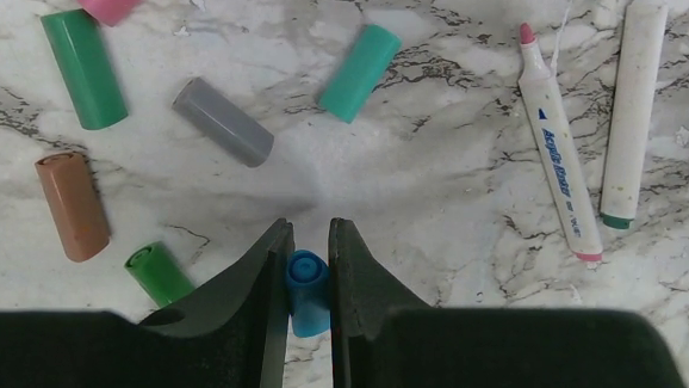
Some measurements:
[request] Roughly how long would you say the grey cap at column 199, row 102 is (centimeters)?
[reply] 3.1 cm.
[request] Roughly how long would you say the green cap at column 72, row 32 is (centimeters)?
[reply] 3.0 cm.
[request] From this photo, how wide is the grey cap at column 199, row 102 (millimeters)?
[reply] 12 mm.
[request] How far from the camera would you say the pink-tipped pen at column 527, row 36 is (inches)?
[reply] 6.2 in.
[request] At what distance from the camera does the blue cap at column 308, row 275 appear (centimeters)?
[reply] 12.5 cm.
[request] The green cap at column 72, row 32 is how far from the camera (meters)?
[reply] 0.118 m.
